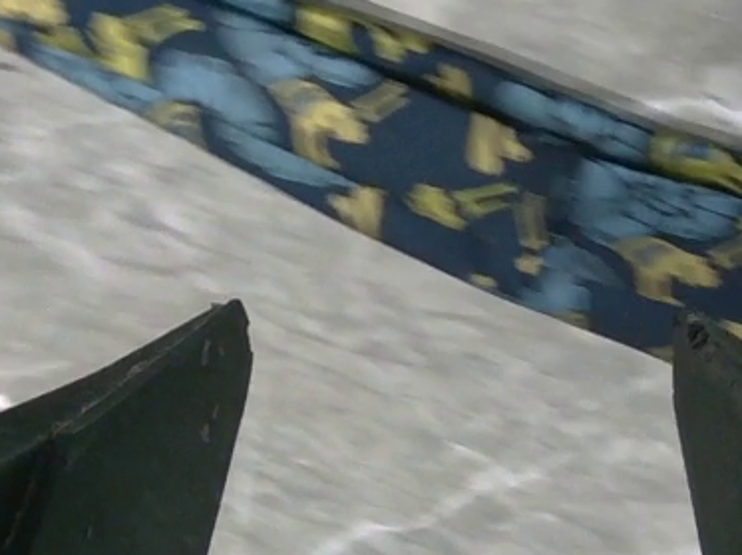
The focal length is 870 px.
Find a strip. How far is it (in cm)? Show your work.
Pixel: (615, 219)
Endpoints: (417, 256), (489, 56)
Span in the image = √((489 − 417)² + (256 − 56)²) = 213 px
True span ≈ 6.0 cm
Depth = focal length × true span / span in the image = 870 × 6.0 / 213 = 24.5 cm
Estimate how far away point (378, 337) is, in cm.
28.2
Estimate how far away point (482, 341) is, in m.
0.269
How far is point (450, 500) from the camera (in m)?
0.305
